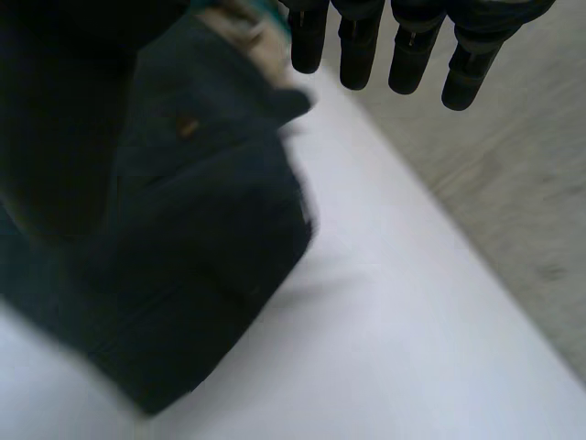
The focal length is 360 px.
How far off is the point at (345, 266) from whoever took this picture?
44.4cm from the camera.
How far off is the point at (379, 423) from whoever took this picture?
35.0cm from the camera.
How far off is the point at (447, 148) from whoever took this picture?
62.8cm from the camera.
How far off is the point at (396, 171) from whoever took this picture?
63.8cm from the camera.
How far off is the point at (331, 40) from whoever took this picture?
79.3cm from the camera.
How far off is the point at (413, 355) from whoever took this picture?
41.3cm from the camera.
